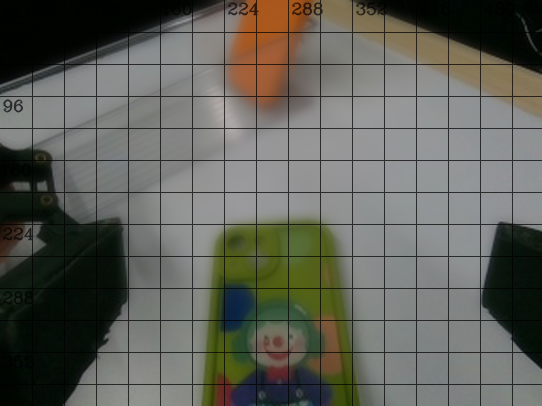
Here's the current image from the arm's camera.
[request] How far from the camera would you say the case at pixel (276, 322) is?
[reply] 20.1 centimeters
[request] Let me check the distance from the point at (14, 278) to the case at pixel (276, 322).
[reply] 15.6 centimeters
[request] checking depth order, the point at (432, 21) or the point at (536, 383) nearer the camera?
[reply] The point at (536, 383)
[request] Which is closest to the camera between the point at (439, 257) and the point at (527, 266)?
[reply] The point at (527, 266)
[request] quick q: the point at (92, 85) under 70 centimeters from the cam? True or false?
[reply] True
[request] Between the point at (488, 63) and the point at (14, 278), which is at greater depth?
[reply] The point at (488, 63)
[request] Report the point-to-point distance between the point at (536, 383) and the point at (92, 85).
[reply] 45.7 centimeters
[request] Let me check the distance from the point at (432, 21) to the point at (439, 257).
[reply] 130.5 centimeters
